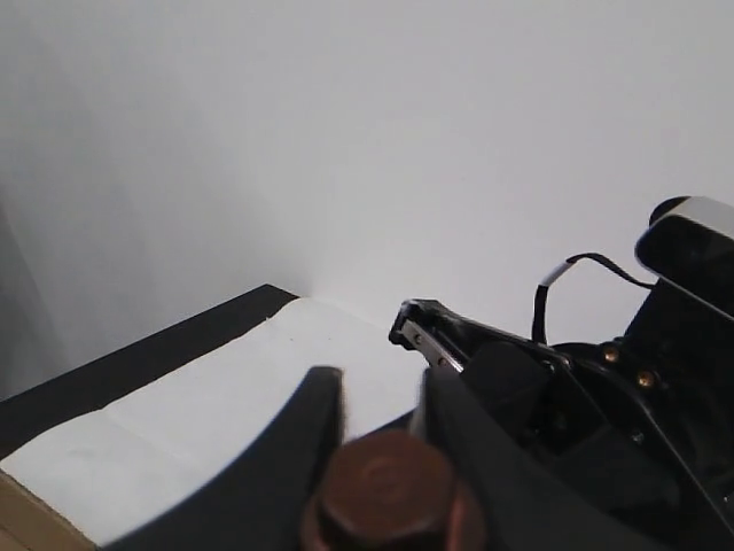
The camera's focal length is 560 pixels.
For this image, determine the depth of pixel [543, 62].
[A] 0.122 m
[B] 0.557 m
[C] 0.261 m

[B]

distance pixel [679, 262] and pixel [701, 363]
[A] 0.158 m
[B] 0.057 m
[C] 0.034 m
[D] 0.095 m

[C]

For this image, is pixel [166, 273] less than 1.8 m away from the camera?
[A] Yes
[B] No

[A]

Of the two, pixel [142, 499] and pixel [701, 363], which is closest to the camera?
[A] pixel [701, 363]
[B] pixel [142, 499]

[A]

Which of the two, pixel [666, 400] or pixel [38, 186], is further from the camera?
[A] pixel [666, 400]
[B] pixel [38, 186]

[B]

Where along the depth axis is pixel [679, 262], counting from the camera?
[A] 0.122 m
[B] 0.081 m
[C] 0.184 m

[C]

